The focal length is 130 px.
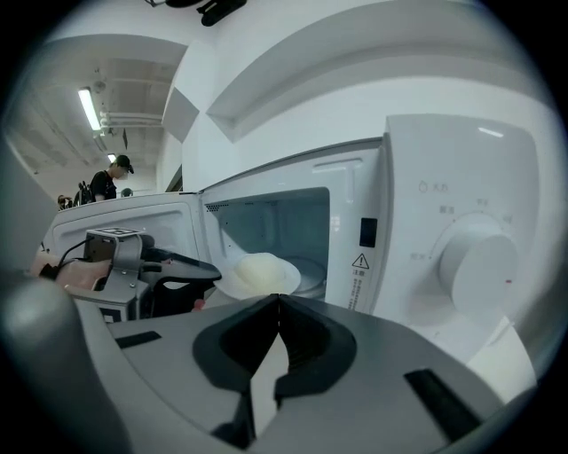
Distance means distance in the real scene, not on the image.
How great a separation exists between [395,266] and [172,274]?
0.21 m

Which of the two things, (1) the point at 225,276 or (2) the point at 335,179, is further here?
(1) the point at 225,276

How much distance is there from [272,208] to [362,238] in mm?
377

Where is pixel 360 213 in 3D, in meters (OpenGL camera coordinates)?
(0.058, 0.009, -0.092)

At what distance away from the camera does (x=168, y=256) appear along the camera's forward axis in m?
0.14

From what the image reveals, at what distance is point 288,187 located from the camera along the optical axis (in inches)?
4.92

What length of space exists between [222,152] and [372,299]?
772 millimetres

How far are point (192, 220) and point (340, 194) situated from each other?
0.961 feet

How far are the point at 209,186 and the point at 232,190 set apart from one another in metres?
0.08

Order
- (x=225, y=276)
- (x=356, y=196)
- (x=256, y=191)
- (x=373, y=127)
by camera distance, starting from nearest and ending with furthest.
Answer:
(x=356, y=196), (x=256, y=191), (x=225, y=276), (x=373, y=127)

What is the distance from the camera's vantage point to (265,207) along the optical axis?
436 millimetres

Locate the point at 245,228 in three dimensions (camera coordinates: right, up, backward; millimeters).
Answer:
(-113, -7, -388)

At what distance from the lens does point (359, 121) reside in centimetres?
27.7

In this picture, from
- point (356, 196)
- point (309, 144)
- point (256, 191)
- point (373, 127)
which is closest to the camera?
point (356, 196)

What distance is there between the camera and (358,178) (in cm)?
8.8

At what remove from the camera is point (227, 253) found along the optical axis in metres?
0.34

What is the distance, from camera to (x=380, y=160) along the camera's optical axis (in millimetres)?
73

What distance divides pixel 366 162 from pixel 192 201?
0.31m

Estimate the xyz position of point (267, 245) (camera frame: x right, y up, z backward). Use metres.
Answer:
(-0.055, -0.067, -0.459)

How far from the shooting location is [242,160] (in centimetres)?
60.5

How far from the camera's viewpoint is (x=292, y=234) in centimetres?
44.4

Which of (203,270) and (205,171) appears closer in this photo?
(203,270)
